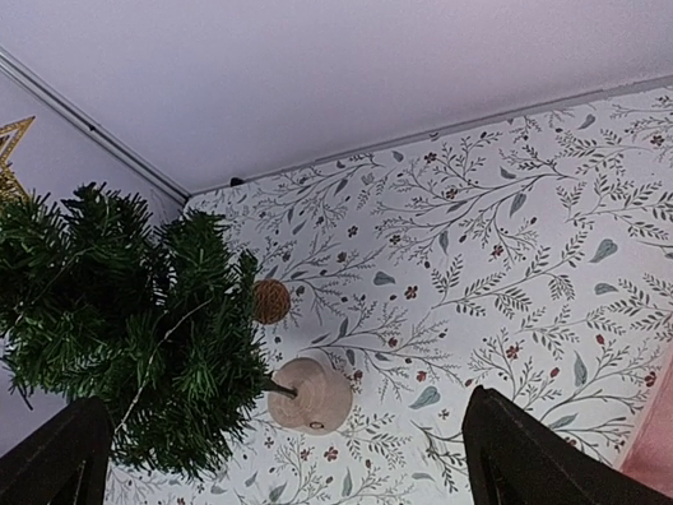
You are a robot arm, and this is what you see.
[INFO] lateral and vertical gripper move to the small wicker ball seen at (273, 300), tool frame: 8 mm left, then 231 mm down
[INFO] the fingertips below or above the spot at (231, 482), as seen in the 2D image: above
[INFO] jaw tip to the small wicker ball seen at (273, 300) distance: 414 mm
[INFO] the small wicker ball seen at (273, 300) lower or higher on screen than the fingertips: higher
